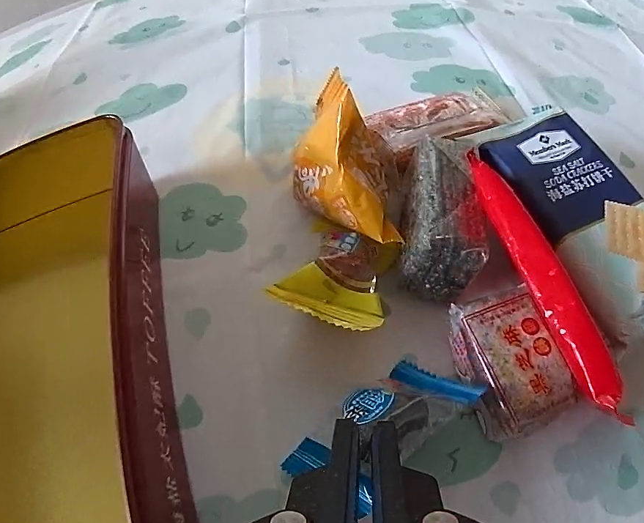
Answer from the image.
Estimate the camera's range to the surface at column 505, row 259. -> 190 mm or so.
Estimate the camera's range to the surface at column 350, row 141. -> 175 mm or so.
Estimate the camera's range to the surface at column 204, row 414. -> 160 mm or so.
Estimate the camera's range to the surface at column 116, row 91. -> 283 mm or so.
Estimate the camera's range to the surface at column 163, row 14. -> 351 mm or so.
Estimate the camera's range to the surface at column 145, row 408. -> 129 mm or so.
